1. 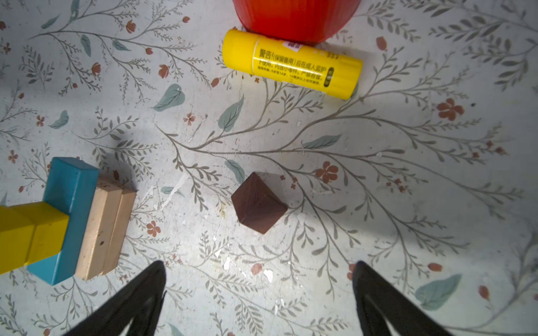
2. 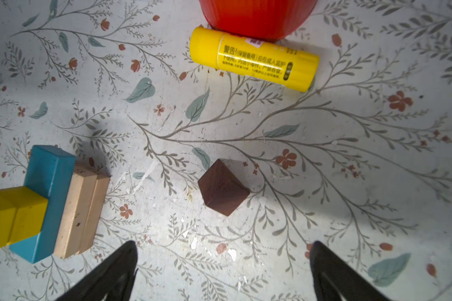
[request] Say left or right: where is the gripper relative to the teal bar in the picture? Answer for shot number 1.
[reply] right
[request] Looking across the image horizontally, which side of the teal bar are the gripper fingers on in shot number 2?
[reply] right
